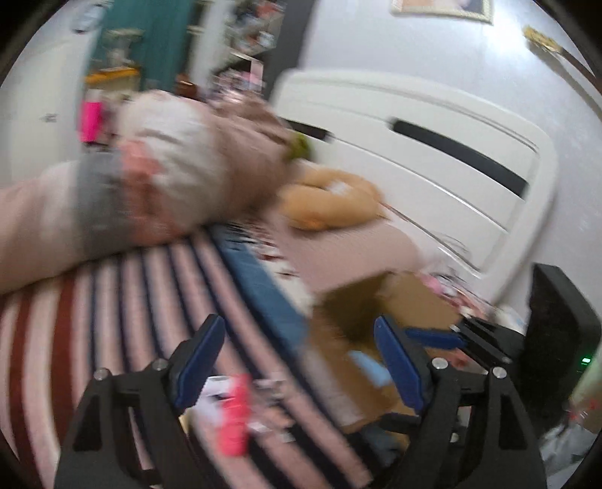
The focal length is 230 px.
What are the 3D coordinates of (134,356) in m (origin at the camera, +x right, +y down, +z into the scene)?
(-0.280, 0.172, 0.285)

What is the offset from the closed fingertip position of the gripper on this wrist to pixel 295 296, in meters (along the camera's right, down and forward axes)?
(-0.009, 0.055, 0.357)

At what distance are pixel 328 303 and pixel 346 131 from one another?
84.1 cm

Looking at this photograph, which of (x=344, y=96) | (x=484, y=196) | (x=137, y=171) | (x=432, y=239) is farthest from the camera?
(x=344, y=96)

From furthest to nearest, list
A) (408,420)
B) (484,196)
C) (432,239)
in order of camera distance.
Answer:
(432,239)
(484,196)
(408,420)

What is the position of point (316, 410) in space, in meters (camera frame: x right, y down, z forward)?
(0.025, 0.239, 0.296)

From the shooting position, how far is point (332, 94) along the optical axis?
0.87 metres

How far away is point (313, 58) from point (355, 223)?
1252mm

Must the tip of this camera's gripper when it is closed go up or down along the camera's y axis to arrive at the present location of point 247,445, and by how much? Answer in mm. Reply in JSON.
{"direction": "down", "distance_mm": 227}

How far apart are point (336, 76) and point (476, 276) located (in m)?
1.00

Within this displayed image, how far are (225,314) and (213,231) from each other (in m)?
0.31

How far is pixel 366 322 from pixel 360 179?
0.51 m

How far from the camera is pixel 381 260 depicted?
0.49 m

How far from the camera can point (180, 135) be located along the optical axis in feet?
1.36

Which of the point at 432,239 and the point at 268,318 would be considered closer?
the point at 268,318

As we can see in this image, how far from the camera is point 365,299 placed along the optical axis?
1.128 ft

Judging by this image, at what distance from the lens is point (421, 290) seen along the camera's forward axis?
332 mm

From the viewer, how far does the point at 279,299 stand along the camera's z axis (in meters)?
0.47

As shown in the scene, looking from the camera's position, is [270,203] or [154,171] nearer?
[154,171]

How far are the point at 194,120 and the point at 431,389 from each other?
0.59 metres

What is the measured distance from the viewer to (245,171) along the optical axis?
55.5cm

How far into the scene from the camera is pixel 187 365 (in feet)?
0.25

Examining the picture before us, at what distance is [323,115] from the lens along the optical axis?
93.8 cm

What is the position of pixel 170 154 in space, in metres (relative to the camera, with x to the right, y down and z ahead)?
(-0.287, -0.221, 0.415)

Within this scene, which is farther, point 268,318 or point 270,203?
point 270,203

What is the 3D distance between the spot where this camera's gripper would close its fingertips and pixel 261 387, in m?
0.26

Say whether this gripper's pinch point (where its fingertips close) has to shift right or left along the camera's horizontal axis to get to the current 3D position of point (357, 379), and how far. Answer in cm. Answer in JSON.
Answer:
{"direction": "right", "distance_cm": 5.6}
